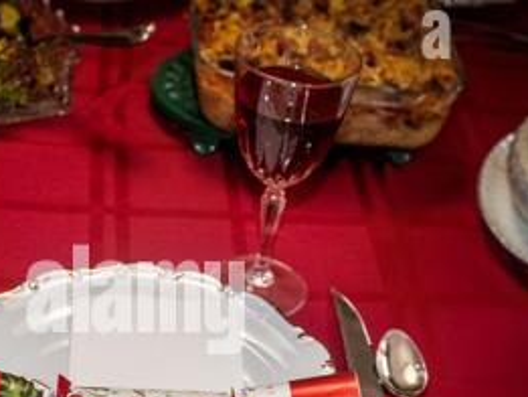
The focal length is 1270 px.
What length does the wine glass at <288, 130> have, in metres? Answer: About 0.190 metres
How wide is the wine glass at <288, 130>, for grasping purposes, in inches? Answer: About 2.6 inches
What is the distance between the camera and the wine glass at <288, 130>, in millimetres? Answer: About 838 millimetres
